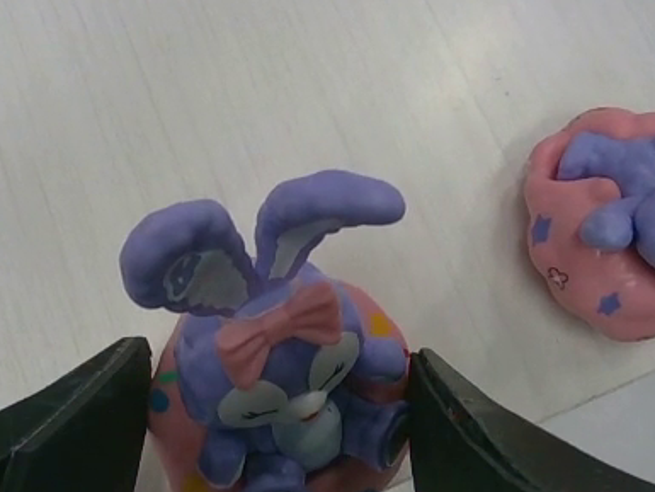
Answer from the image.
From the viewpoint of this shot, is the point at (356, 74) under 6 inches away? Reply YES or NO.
NO

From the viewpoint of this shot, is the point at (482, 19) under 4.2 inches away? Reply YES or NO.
NO

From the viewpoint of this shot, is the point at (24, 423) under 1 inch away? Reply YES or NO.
NO

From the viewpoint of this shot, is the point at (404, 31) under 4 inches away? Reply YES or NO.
NO

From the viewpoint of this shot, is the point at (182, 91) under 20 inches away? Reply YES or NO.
YES

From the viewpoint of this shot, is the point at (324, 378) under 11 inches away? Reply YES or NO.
YES

